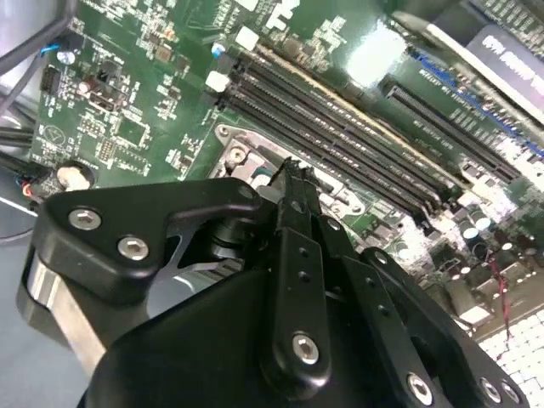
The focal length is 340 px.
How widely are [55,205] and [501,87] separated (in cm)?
12.0

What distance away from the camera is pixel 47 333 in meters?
0.077

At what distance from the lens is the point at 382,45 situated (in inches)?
6.15

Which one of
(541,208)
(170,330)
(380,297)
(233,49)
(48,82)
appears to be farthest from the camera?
(541,208)

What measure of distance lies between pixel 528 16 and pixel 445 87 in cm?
4.0

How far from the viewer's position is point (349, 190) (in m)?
0.202

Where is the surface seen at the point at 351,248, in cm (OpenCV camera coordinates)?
(2.8, 1.6, 11.6)

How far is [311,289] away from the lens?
0.259ft

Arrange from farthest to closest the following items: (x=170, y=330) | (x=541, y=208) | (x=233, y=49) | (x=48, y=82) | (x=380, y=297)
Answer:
(x=541, y=208)
(x=48, y=82)
(x=233, y=49)
(x=380, y=297)
(x=170, y=330)

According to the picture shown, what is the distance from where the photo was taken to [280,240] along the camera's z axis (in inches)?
3.71

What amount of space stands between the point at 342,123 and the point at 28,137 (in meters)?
0.195

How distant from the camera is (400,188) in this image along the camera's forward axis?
0.643 ft

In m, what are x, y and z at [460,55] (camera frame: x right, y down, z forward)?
(0.054, -0.042, 0.094)

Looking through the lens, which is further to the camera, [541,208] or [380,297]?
[541,208]

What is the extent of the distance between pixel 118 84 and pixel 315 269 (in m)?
0.151

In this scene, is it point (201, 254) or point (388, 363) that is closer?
point (388, 363)

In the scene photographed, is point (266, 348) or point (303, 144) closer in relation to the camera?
point (266, 348)

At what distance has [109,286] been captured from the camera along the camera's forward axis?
6.6 centimetres

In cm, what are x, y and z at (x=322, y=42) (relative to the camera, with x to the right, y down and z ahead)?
(2.5, -7.5, 15.8)

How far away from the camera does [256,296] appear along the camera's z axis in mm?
79

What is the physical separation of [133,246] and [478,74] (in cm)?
10.3

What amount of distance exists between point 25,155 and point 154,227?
207mm

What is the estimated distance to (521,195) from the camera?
197 millimetres
